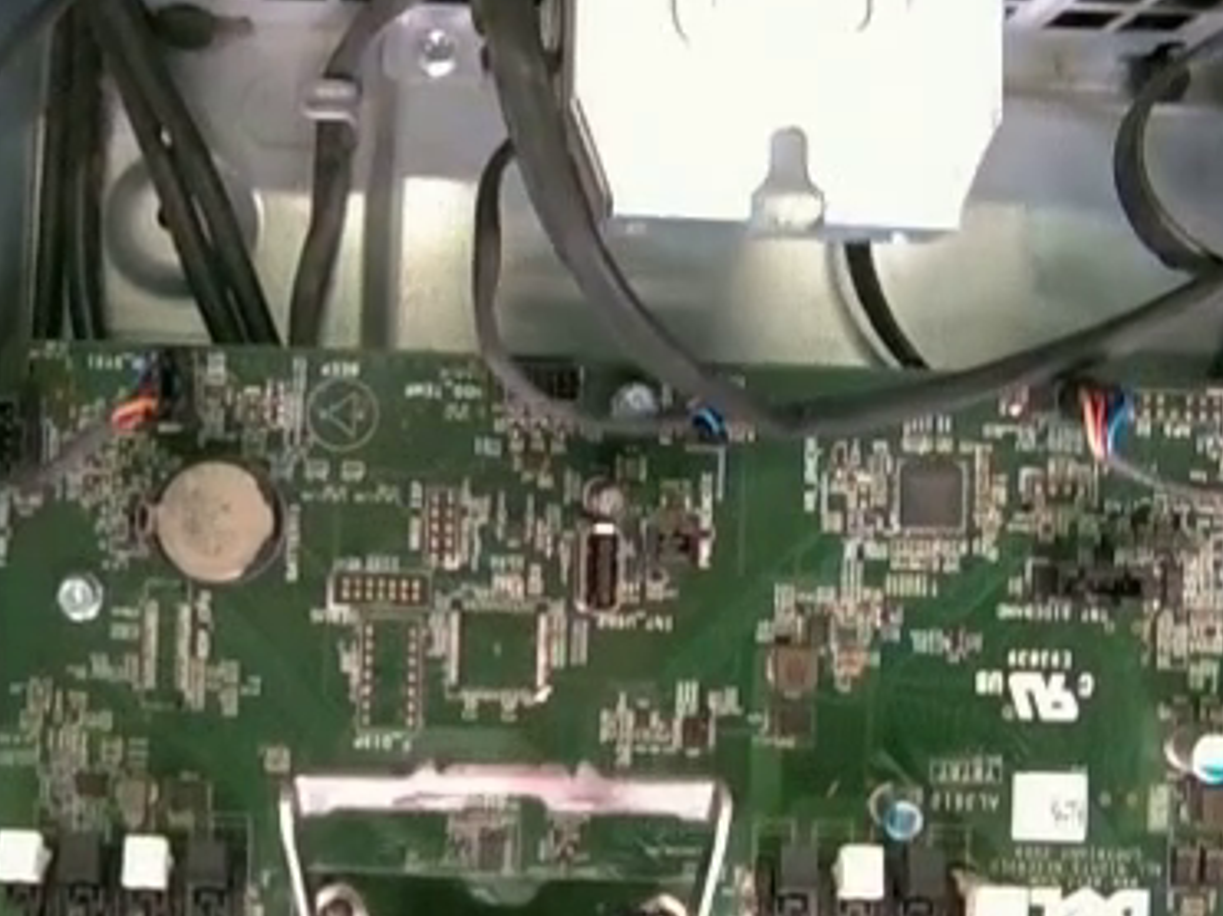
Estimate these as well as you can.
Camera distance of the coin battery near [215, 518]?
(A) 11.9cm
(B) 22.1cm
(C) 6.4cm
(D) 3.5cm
(B) 22.1cm
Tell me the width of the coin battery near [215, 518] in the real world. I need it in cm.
2.1cm.
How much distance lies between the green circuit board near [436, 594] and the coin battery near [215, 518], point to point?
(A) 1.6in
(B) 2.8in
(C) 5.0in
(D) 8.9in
(A) 1.6in
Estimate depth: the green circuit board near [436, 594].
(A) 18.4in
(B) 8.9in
(B) 8.9in
